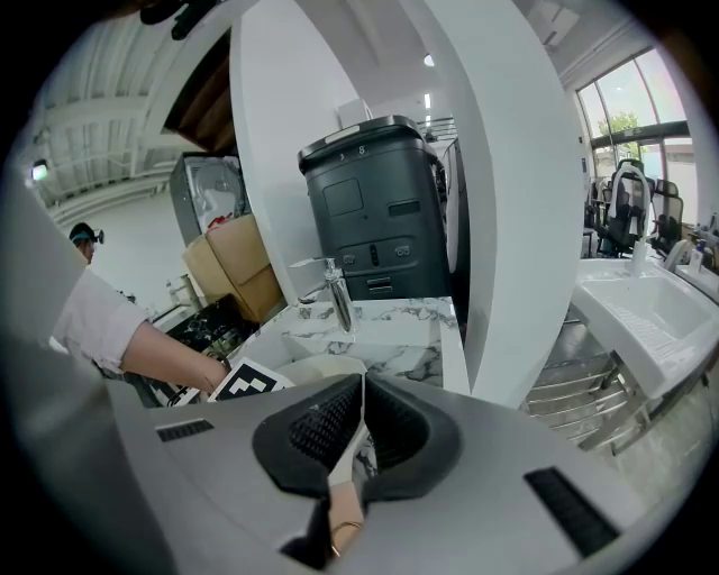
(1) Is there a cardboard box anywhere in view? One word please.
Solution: Yes
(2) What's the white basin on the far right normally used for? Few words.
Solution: Washing things or hands
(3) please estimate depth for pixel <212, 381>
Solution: 0.146 metres
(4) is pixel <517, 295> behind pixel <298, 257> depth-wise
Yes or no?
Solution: no
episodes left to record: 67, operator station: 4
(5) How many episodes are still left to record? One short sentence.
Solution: There are 67 episodes left to record.
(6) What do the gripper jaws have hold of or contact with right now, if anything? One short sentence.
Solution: The jaws look nearly closed, with nothing clearly held between them.
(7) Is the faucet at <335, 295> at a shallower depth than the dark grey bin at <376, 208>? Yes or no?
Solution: yes
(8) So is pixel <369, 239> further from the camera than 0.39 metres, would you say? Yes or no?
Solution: yes
